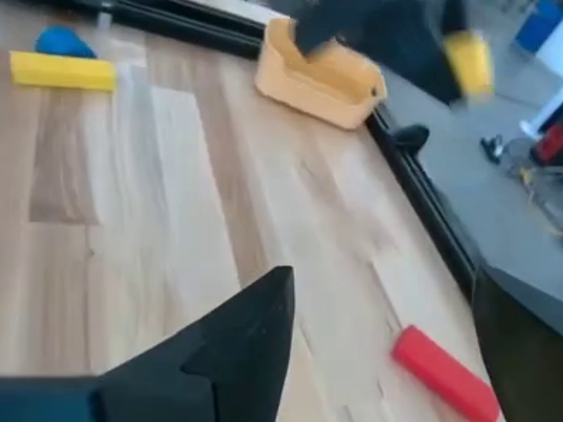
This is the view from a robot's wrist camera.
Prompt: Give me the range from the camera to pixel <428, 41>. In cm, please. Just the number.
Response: 25.3

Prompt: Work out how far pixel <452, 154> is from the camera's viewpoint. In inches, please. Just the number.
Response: 107.3

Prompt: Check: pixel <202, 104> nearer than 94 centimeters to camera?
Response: yes

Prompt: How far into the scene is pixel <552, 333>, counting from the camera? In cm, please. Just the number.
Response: 6.7

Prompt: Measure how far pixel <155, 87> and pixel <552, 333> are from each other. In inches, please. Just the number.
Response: 17.8

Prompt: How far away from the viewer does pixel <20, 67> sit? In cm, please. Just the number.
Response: 38.8

